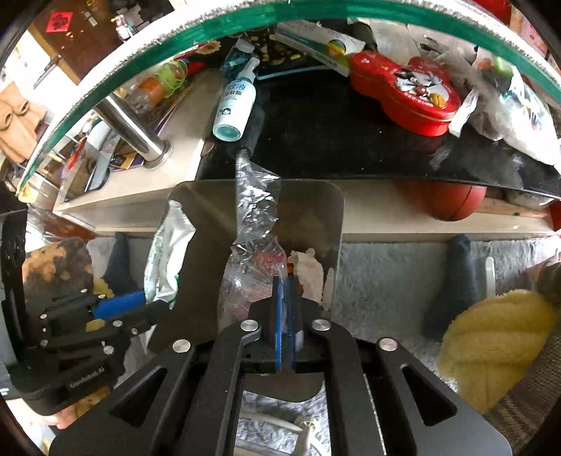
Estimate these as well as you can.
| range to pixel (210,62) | 0.313 m |
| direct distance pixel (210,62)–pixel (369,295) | 0.538 m |
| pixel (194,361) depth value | 0.062 m |
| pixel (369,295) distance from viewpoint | 0.353 m |
